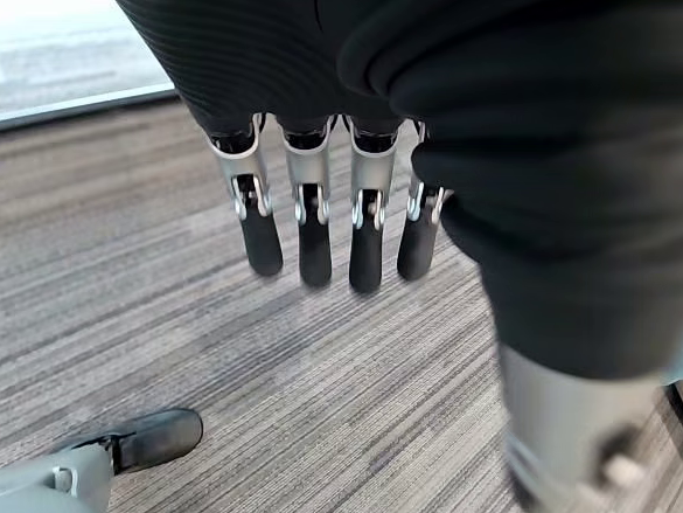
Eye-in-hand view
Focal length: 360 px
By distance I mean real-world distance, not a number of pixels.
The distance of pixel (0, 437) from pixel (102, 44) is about 25.8 inches.
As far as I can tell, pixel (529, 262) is 2.6 inches from the camera.
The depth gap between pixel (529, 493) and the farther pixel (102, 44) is 23.5 inches.
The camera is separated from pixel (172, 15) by 3.0 inches.
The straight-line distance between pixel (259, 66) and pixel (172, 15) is 0.7 inches.
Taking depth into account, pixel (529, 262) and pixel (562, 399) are 1.5 inches apart.
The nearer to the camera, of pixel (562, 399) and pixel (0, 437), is pixel (562, 399).
